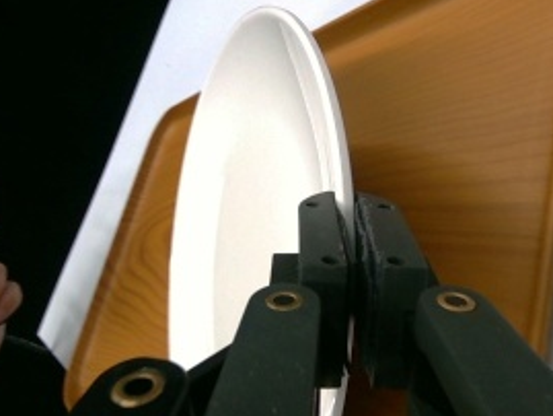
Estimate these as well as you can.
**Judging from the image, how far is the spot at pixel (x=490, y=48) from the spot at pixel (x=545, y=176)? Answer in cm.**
I get 5.8 cm.

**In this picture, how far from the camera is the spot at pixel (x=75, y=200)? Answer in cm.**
The depth is 119.0 cm.

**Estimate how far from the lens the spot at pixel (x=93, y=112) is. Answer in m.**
It's roughly 1.206 m from the lens.

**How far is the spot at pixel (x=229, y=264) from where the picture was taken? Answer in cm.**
It's 23.5 cm away.

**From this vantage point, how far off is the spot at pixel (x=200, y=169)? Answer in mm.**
It's 254 mm away.

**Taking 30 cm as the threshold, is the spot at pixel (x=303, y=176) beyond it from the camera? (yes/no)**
No

